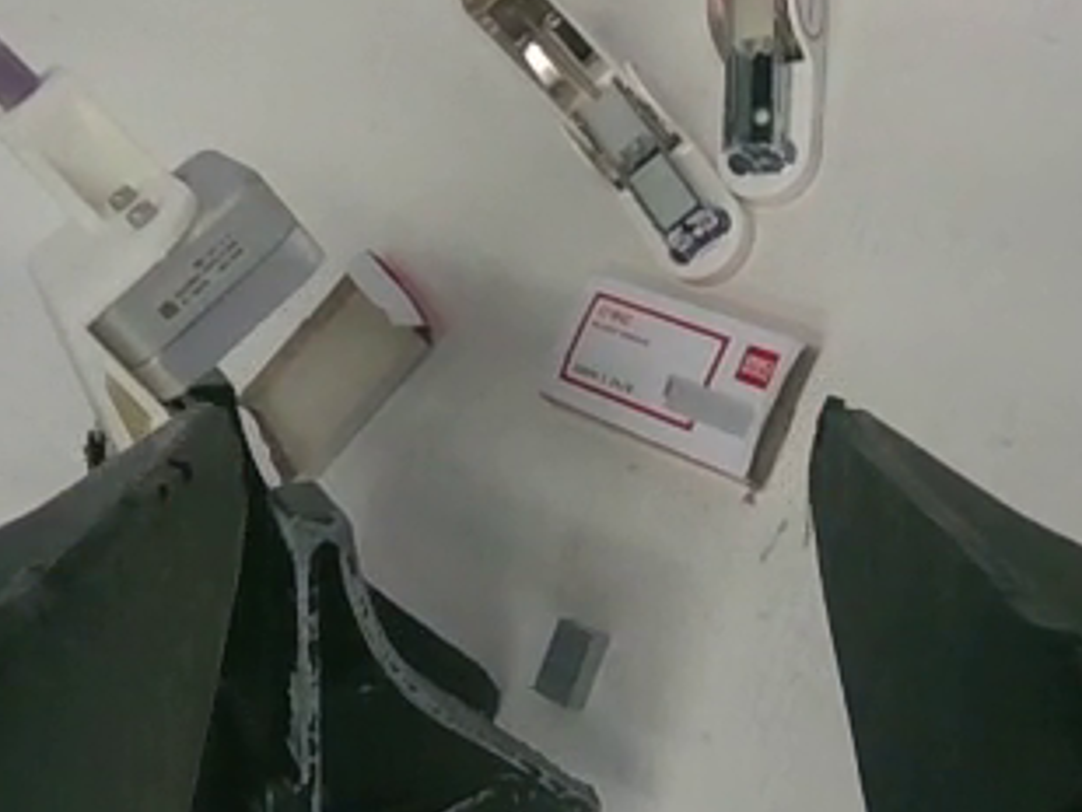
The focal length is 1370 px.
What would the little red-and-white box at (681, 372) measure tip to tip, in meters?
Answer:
about 0.066 m
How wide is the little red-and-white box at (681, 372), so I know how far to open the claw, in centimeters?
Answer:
about 3.8 cm
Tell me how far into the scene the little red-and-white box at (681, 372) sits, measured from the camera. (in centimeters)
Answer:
about 35.5 cm
